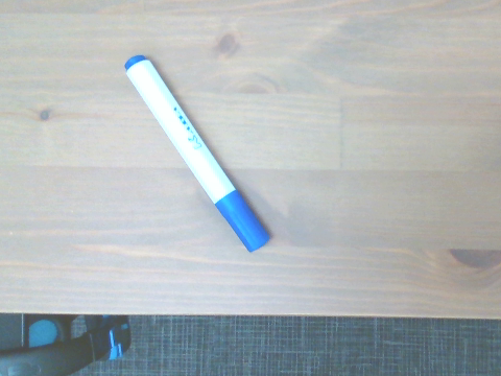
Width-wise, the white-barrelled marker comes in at 15 millimetres.
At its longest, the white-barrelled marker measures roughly 132 millimetres.
